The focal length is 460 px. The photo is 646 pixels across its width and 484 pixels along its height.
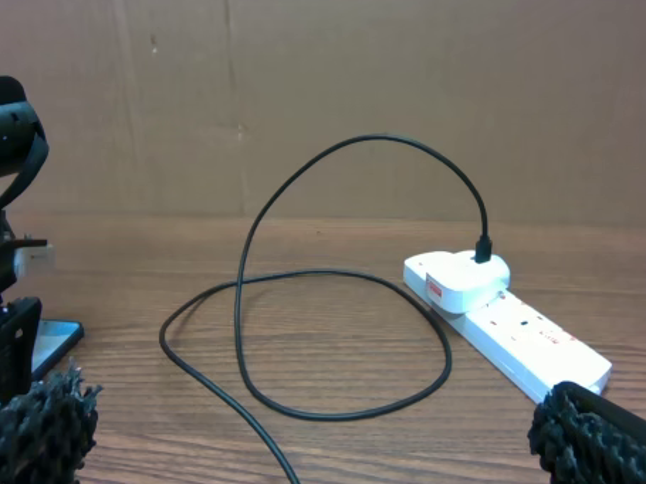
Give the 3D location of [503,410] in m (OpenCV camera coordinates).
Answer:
(0.128, 0.120, 0.327)

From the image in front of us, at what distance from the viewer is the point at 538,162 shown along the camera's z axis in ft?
1.907

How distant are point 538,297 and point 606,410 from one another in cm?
41.3

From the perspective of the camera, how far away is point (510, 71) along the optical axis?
0.540 m

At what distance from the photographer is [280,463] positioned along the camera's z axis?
280 mm

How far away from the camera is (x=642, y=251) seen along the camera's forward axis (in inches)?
21.03

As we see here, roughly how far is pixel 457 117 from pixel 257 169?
26.8cm

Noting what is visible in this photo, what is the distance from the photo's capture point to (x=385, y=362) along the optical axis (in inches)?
14.76

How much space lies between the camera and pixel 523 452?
0.297 metres

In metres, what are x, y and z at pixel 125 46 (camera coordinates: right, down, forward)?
(-0.248, -0.246, 0.573)

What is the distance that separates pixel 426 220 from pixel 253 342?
0.323 metres

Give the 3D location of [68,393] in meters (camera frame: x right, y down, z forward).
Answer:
(-0.047, 0.028, 0.086)

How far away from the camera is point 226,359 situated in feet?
1.257

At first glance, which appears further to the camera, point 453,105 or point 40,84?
point 40,84

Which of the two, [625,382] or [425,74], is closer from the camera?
[625,382]

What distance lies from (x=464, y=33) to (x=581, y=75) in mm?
147

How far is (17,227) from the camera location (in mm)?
633

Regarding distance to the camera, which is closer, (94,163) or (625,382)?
(625,382)

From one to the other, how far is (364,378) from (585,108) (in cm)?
43.3

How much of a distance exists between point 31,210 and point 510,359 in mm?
681

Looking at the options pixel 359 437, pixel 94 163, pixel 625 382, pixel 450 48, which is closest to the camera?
pixel 359 437

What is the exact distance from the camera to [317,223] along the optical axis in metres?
0.628

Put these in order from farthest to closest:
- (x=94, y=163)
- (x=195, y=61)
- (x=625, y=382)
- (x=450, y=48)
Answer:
(x=94, y=163) → (x=195, y=61) → (x=450, y=48) → (x=625, y=382)
